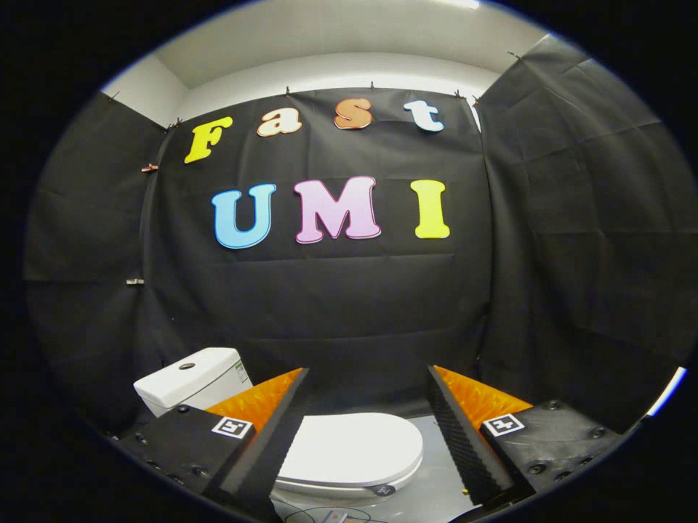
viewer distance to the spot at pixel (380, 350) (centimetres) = 94.8
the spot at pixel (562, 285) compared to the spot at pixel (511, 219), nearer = spot at pixel (562, 285)
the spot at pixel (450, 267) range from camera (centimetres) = 96.6
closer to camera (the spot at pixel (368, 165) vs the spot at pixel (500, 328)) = spot at pixel (500, 328)
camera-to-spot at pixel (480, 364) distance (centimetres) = 97.5
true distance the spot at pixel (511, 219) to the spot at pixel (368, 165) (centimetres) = 71.4
